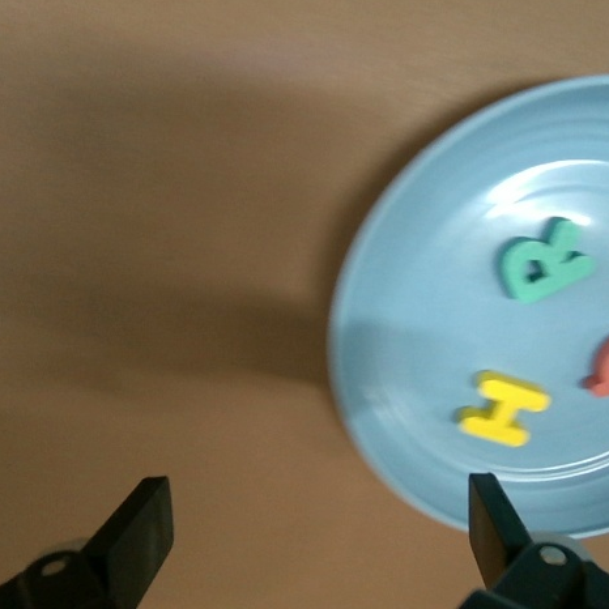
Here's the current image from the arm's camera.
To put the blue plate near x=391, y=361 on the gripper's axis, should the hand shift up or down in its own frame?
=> Up.
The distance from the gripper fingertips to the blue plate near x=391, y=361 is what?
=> Roughly 6.7cm.
